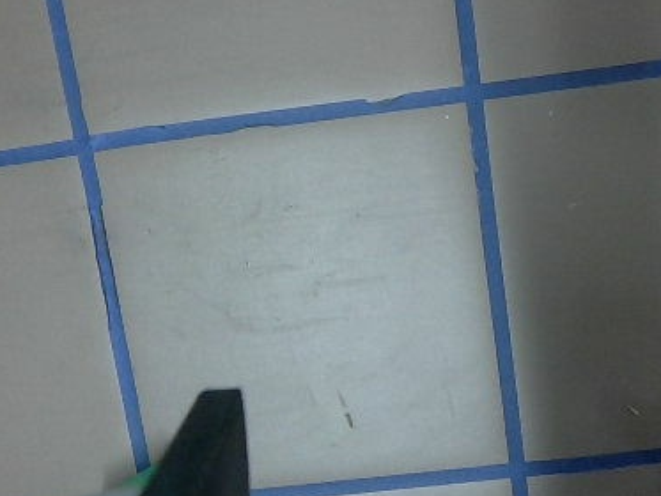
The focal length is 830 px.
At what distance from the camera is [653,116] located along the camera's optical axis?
460 millimetres

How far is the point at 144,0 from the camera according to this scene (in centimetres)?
49.7

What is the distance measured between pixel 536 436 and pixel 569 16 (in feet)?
0.841

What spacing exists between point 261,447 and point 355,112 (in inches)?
8.72

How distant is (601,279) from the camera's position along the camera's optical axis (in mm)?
485

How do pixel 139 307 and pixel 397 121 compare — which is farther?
pixel 139 307

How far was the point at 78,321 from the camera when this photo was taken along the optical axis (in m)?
0.547

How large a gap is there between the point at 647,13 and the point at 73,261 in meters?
0.377

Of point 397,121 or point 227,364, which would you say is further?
point 227,364

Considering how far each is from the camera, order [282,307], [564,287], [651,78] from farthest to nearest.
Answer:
[282,307] → [564,287] → [651,78]

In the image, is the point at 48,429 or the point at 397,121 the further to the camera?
the point at 48,429

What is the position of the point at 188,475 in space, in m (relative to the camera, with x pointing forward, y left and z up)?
(0.120, 0.019, -0.031)

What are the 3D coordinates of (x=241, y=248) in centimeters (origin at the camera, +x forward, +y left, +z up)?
(51.9, 5.3, 0.0)

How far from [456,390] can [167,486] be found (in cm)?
41.4

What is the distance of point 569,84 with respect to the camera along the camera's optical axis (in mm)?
465

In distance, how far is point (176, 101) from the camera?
507 mm

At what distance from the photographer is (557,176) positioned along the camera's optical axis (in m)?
0.477

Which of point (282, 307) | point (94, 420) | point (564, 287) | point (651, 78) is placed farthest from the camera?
point (94, 420)

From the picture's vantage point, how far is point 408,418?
52.4 centimetres

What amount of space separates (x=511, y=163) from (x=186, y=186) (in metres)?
0.196

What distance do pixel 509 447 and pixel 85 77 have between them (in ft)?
1.127

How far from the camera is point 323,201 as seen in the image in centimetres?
50.4

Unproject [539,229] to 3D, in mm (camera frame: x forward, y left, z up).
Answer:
(485, -124, 11)
